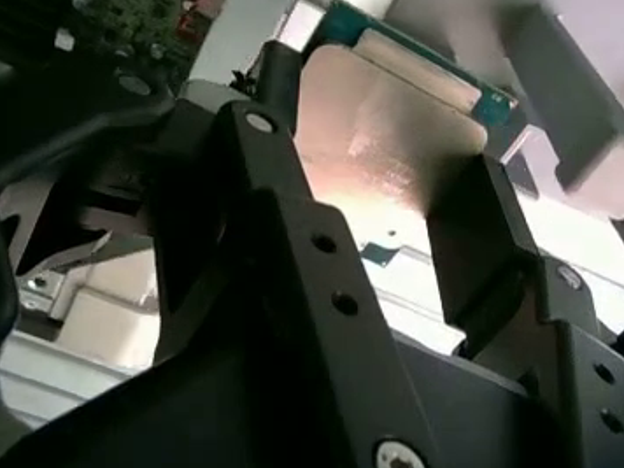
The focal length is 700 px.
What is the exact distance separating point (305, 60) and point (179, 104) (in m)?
0.034

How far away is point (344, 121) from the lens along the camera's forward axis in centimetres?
14.2

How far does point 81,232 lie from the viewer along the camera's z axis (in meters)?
0.106

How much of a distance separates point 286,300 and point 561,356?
0.041m

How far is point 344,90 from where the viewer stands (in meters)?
0.140

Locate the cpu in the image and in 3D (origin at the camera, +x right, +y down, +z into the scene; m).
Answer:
(382, 113), at (0.015, -0.025, 0.143)

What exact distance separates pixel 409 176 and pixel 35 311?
16.0cm

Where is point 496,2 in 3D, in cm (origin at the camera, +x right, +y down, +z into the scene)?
(9.4, -11.7, 34.1)

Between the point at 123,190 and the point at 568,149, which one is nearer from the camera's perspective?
the point at 123,190

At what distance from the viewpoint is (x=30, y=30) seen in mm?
339

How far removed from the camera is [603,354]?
0.322ft

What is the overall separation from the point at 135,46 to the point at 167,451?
314 millimetres

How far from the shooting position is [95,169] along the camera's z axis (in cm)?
10.3

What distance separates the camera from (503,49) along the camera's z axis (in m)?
0.356

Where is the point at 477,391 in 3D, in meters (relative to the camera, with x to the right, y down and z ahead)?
(0.021, 0.019, 0.087)

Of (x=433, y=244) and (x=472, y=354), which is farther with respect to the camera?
(x=433, y=244)

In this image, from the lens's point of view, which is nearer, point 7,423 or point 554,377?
point 7,423

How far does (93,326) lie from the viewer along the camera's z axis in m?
0.252
